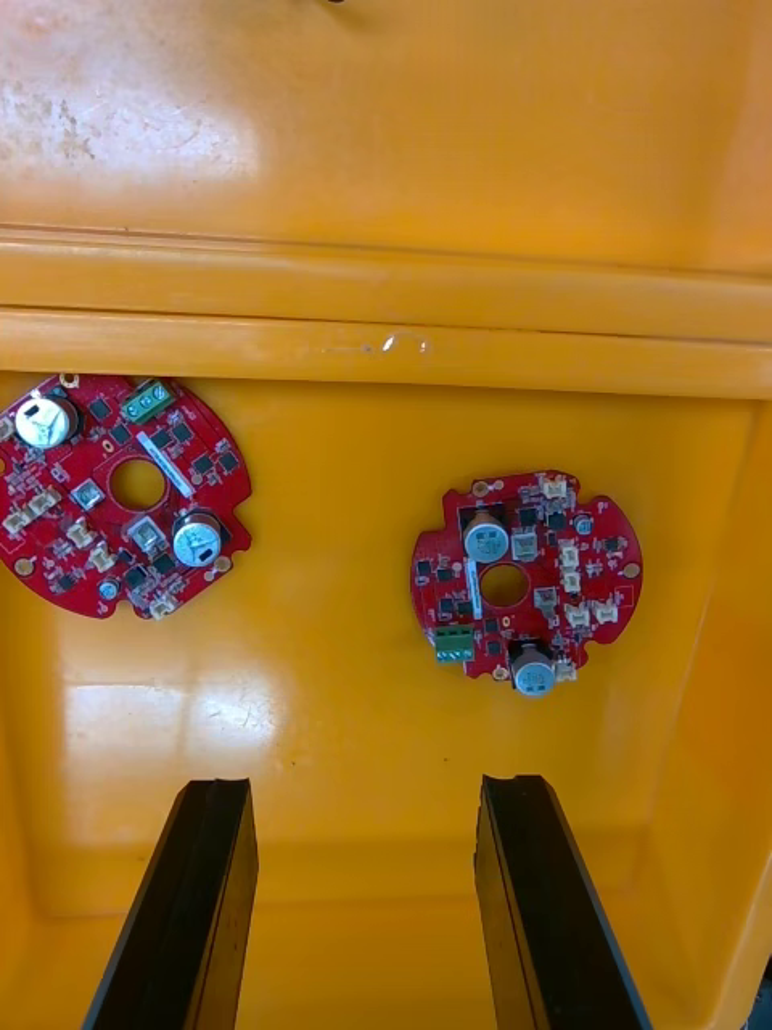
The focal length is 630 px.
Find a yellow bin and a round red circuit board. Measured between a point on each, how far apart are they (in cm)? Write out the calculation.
Yellow bin: at (378, 263), depth ≈ 15.6 cm
Round red circuit board: at (574, 573), depth ≈ 24.4 cm
Difference in the image plane ≈ 11.6 cm
Depth difference = 24.4 - 15.6 = 8.8 cm
Total distance = √(difference in the image plane² + depth difference²) = √(11.6² + 8.8²) = 14.6 cm
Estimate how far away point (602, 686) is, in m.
0.282
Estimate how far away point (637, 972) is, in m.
0.305
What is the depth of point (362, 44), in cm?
19.3
